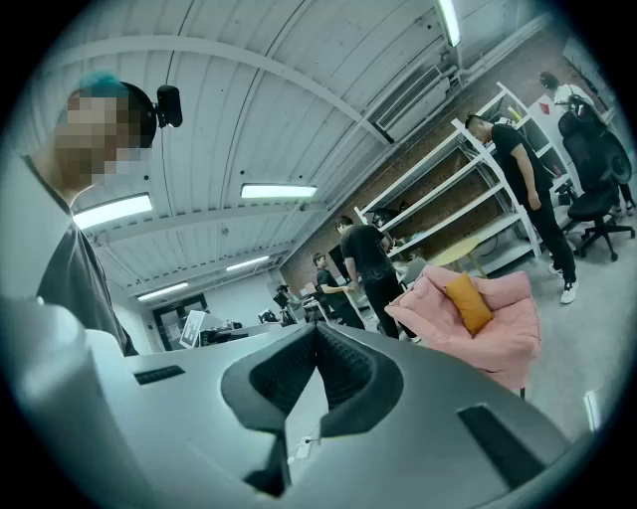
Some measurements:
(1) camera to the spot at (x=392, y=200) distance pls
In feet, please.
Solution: 9.1 ft
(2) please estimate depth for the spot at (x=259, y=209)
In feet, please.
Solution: 8.8 ft
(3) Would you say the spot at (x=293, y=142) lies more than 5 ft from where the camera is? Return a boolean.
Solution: True
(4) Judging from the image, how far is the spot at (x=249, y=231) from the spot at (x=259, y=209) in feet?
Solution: 3.0 ft
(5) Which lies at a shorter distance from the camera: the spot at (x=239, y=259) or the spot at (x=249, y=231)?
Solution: The spot at (x=249, y=231)
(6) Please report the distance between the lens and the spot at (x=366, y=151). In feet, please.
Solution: 8.8 ft
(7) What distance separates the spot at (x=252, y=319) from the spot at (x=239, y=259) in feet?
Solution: 7.5 ft
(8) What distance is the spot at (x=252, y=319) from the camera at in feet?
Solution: 16.0 ft
